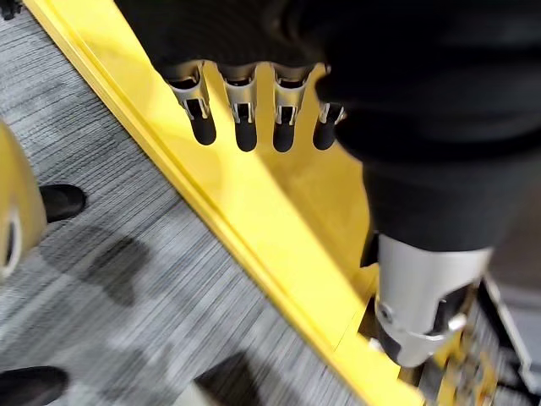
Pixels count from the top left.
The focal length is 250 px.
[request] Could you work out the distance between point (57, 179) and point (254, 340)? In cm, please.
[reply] 55.5
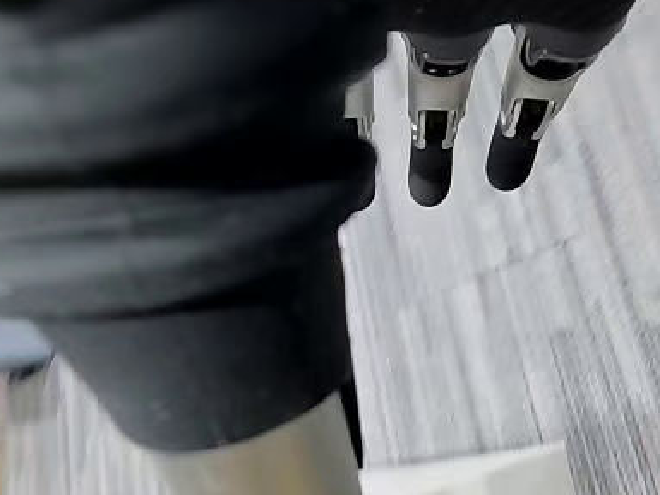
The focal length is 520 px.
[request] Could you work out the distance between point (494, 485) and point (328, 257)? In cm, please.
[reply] 48.6
